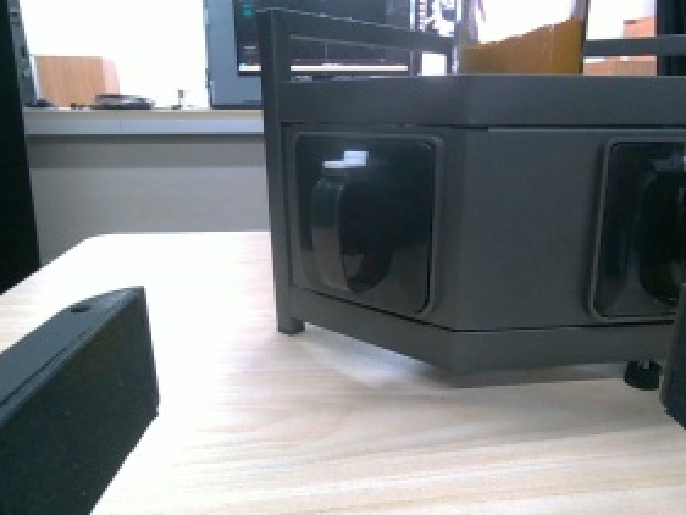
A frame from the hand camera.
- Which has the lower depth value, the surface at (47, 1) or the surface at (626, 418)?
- the surface at (626, 418)
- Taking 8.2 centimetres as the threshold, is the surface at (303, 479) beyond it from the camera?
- yes
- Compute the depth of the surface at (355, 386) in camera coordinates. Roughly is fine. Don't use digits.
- twenty-three centimetres
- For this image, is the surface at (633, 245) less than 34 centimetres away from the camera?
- yes
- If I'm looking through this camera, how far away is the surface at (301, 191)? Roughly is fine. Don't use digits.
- twenty-five centimetres
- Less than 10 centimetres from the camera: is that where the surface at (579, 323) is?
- no
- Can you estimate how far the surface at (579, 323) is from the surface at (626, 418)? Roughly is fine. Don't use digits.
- four centimetres
